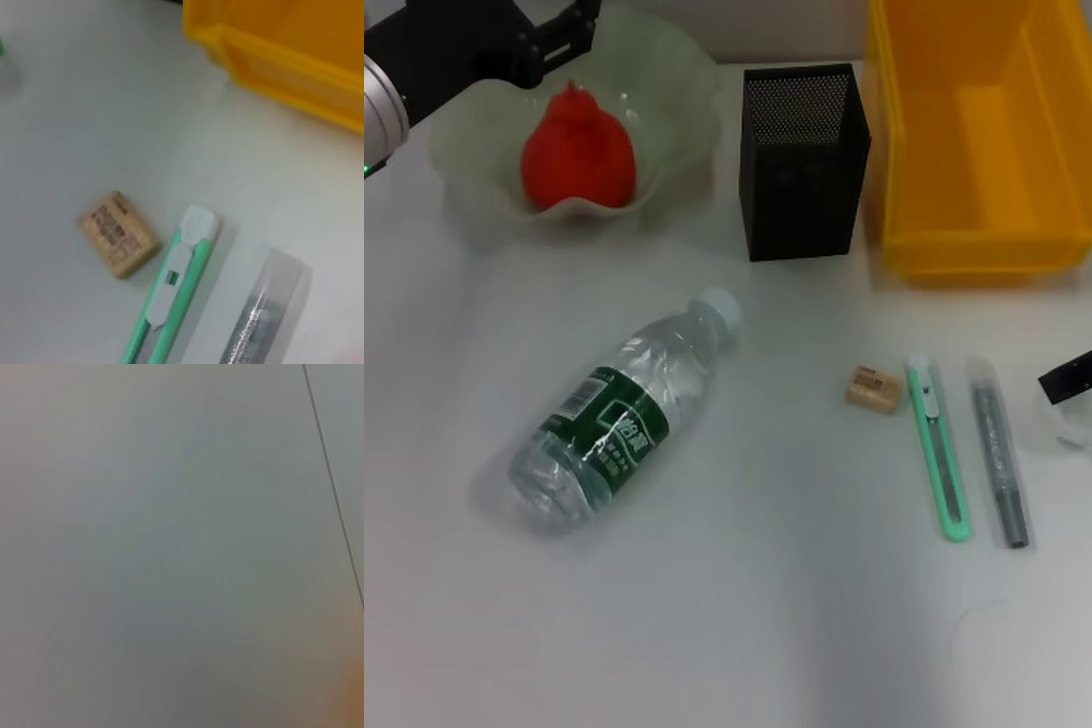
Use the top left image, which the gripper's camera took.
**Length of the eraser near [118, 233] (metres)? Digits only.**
0.032

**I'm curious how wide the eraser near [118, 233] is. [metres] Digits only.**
0.022

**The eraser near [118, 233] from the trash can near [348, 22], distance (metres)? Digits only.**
0.139

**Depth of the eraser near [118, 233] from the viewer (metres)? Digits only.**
0.246

